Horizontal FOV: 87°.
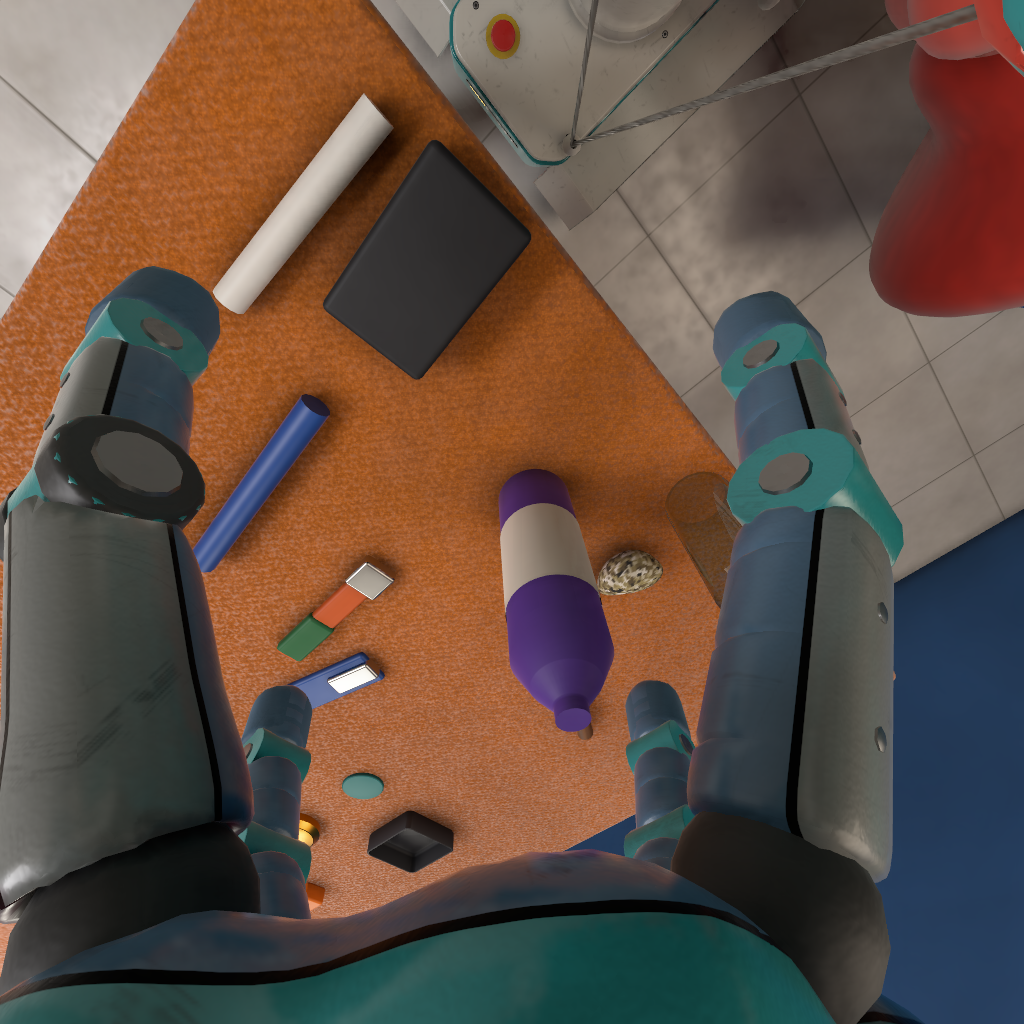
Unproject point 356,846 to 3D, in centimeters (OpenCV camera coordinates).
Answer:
(-25.3, 54.5, 87.8)

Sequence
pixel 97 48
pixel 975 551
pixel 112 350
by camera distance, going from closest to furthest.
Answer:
pixel 112 350 < pixel 97 48 < pixel 975 551

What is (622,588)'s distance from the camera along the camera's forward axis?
0.570m

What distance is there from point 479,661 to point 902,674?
54.75 inches

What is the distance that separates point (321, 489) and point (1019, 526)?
1.871 m

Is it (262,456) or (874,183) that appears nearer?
(262,456)

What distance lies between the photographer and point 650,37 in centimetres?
75.2

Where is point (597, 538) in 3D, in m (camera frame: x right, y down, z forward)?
(0.092, 0.029, 0.582)

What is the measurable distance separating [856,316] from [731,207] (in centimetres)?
39.6

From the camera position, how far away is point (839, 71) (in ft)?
3.202

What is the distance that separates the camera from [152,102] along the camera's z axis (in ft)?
1.209

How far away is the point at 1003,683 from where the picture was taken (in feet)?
4.293

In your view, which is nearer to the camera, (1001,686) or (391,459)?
(391,459)

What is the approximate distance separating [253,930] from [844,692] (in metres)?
0.048

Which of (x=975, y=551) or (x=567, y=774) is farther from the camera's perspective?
(x=975, y=551)

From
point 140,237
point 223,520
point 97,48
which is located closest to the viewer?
point 140,237

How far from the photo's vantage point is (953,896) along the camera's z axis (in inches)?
45.03

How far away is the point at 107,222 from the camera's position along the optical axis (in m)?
0.404

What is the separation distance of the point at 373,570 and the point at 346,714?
10.16 inches

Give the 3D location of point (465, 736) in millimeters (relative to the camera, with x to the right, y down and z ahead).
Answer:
(-64, 311, 746)

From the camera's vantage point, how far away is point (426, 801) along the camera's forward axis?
823 mm

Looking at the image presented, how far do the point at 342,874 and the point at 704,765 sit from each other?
1102 millimetres

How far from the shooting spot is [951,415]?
1.354 m
